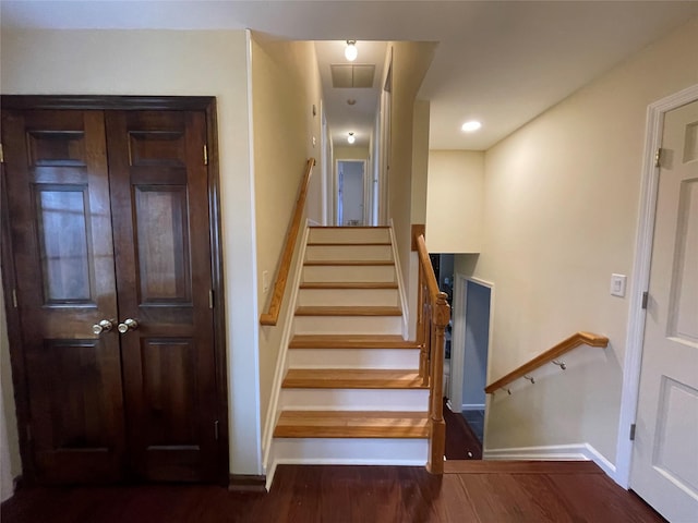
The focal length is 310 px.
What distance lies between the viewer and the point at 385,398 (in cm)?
201

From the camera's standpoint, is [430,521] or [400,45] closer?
[430,521]

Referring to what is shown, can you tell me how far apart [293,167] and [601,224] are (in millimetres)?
2195

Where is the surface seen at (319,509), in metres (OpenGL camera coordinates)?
(-0.15, -1.20, -1.51)

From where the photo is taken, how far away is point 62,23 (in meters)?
1.38

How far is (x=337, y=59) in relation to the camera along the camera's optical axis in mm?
3988

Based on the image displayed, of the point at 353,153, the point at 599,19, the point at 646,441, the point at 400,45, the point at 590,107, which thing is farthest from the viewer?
the point at 353,153

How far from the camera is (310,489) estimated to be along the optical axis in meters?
1.63

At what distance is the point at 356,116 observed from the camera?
19.3 ft

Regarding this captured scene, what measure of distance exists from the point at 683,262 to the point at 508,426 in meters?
2.22

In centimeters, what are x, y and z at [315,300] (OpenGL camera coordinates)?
(-28, -33, -267)

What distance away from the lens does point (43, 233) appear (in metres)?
1.50

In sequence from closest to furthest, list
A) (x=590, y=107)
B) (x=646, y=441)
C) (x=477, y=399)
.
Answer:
(x=646, y=441) → (x=590, y=107) → (x=477, y=399)

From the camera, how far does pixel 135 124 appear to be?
4.78ft

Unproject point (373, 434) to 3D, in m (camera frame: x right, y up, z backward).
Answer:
(0.14, -0.99, -1.79)

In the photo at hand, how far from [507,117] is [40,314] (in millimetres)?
3332

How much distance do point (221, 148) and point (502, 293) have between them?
3.02 m

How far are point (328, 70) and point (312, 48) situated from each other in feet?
2.63

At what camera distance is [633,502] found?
1585mm

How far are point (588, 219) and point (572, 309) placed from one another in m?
0.64

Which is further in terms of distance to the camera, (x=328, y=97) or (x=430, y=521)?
(x=328, y=97)

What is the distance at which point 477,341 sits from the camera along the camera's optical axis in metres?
4.44

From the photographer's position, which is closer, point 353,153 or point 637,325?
point 637,325
